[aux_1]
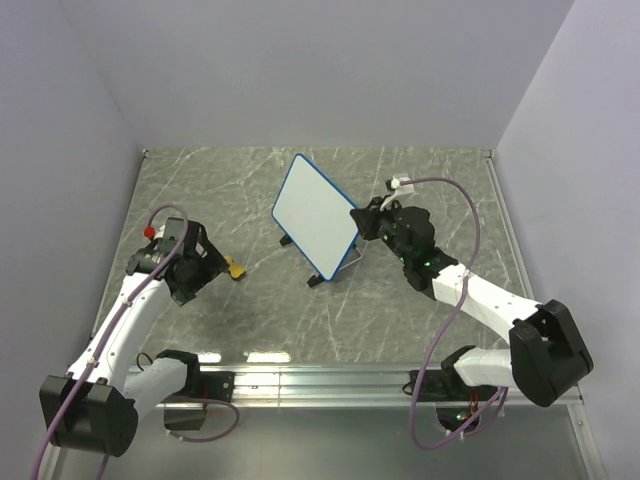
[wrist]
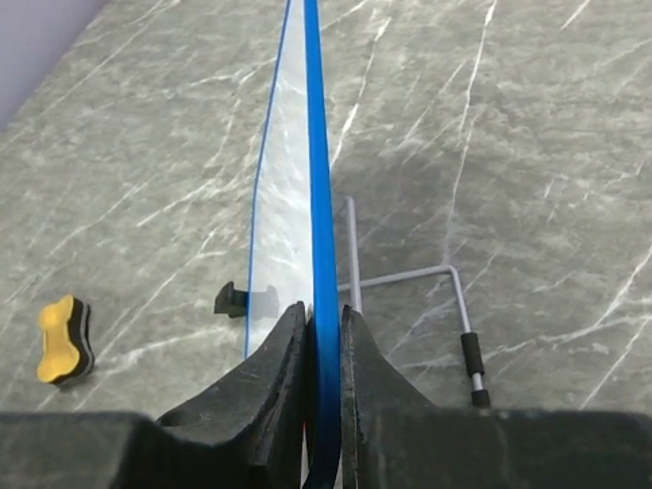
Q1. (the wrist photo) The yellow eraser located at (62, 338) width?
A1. approximately 37 millimeters

